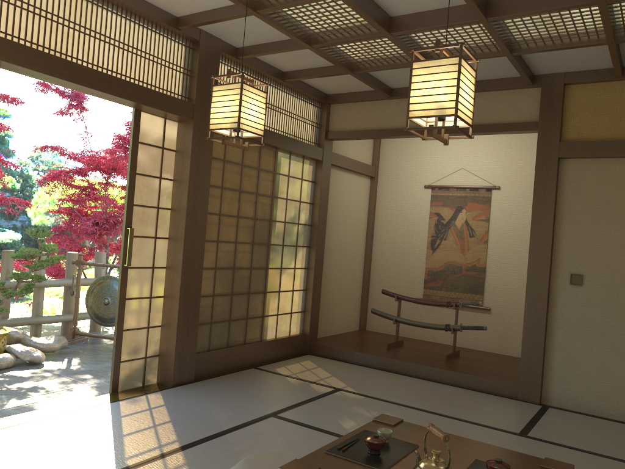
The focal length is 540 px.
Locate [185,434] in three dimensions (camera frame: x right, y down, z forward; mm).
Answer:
(-816, 1281, 3469)

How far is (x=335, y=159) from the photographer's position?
647 cm

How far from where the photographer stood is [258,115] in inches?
117

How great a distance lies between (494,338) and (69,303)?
5.21 meters

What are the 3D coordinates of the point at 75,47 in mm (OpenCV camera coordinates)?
(-1618, -1277, 3694)

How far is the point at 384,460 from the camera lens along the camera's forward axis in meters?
2.44

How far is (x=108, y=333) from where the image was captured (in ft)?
23.0

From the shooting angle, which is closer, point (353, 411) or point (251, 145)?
point (251, 145)

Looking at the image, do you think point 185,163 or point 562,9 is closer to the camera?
point 562,9

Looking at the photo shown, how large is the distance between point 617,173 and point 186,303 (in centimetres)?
386

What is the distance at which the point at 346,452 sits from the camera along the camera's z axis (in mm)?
2485

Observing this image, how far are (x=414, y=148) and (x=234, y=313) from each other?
3426 mm

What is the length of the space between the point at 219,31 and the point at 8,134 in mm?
6562

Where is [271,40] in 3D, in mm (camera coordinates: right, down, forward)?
(-355, -1671, 4666)

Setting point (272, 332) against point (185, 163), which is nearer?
point (185, 163)

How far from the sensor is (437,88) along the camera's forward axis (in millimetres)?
2253

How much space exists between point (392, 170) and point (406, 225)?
2.56 feet

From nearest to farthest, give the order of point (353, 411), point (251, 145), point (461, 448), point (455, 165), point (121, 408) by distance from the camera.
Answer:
point (461, 448)
point (251, 145)
point (121, 408)
point (353, 411)
point (455, 165)

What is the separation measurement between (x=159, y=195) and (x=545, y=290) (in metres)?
3.49

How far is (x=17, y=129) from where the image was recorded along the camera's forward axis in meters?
9.45

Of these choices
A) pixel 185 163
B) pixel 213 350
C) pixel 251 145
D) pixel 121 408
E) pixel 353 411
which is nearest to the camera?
pixel 251 145

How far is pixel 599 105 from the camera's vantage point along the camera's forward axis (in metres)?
4.77

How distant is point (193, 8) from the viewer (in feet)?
13.5
